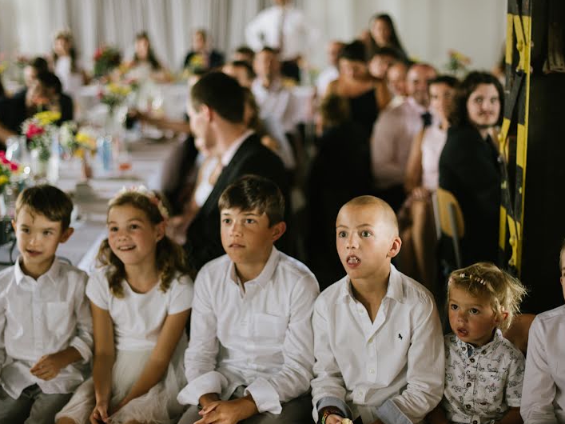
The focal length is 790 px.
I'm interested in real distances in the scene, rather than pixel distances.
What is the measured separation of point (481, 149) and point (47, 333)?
76.2 inches

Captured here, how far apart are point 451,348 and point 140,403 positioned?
909mm

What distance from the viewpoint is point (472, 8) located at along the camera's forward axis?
422 inches

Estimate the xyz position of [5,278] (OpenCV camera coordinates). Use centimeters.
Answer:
(-87, 21, 247)

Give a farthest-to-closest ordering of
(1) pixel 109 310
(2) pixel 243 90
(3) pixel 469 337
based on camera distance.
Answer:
1. (2) pixel 243 90
2. (1) pixel 109 310
3. (3) pixel 469 337

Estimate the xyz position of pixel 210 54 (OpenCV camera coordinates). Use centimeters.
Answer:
(-94, -205, 1024)

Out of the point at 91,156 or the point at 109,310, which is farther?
the point at 91,156

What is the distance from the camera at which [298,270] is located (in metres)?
2.32

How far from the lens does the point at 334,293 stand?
2178 mm

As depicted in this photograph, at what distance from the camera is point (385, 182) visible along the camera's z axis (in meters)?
4.69

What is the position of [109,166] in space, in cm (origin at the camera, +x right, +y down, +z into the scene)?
(-95, -25, 431)

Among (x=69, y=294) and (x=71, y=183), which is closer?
(x=69, y=294)

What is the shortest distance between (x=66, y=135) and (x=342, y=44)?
12.6 ft

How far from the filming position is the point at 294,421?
2.16 m

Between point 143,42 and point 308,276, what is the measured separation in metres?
6.87

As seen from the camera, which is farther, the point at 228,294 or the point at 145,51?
the point at 145,51

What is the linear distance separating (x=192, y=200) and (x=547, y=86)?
2.01 metres

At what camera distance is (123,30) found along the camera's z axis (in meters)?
11.9

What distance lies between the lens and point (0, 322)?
8.02 ft

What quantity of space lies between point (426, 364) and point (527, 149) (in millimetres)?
705

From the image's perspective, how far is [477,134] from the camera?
3.42 metres

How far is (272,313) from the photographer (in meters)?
2.28

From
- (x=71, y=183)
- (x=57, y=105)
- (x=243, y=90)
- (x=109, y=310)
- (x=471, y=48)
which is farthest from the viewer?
(x=471, y=48)
